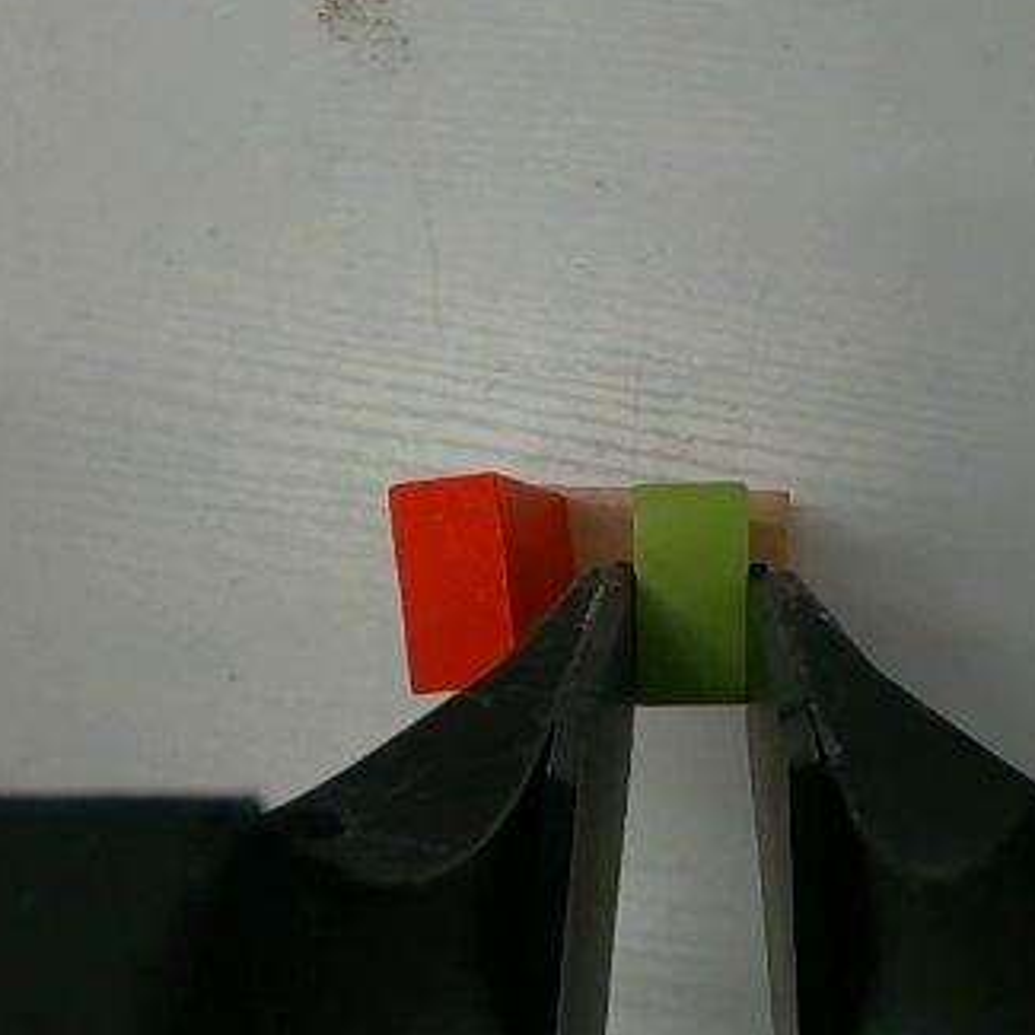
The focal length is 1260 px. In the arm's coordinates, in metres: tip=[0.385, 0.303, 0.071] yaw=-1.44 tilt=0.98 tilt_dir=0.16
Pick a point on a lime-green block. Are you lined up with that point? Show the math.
Lime-green block: at (686, 523)
Spot straight below the gripper: (686, 597)
Gap right in the picture ~ 0.000 m
Gap up in the picture ~ 0.008 m
Picture right, in the arm's axes = (cos(yaw), sin(yaw)) = (cos(-1.44), sin(-1.44)) = (0.130, -0.991)
Picture up, in the arm's axes = (-sin(yaw), cos(yaw)) = (0.991, 0.130)
Move = gap right * picture right + gap up * picture up = 0.000 * (0.130, -0.991) + 0.008 * (0.991, 0.130) = (0.008, 0.001) m
Goal = tip + move = (0.385, 0.303) + (0.008, 0.001) = (0.393, 0.304) m
Distance to move = sqrt(0.008**2 + 0.001**2) = 0.008 m
Lined up (within 0.02 m)? 0.008 < 0.02, so yes
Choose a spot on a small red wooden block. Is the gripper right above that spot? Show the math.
Small red wooden block: at (482, 539)
Spot straight below the gripper: (686, 597)
Gap right in the picture ~ -0.023 m
Gap up in the picture ~ 0.006 m
Picture right, in the arm's axes = (cos(yaw), sin(yaw)) = (cos(-1.44), sin(-1.44)) = (0.130, -0.991)
Picture up, in the arm's axes = (-sin(yaw), cos(yaw)) = (0.991, 0.130)
Move = gap right * picture right + gap up * picture up = -0.023 * (0.130, -0.991) + 0.006 * (0.991, 0.130) = (0.003, 0.024) m
Goal = tip + move = (0.385, 0.303) + (0.003, 0.024) = (0.388, 0.327) m
Distance to move = sqrt(0.003**2 + 0.024**2) = 0.024 m
Lined up (within 0.02 m)? 0.024 >= 0.02, so no
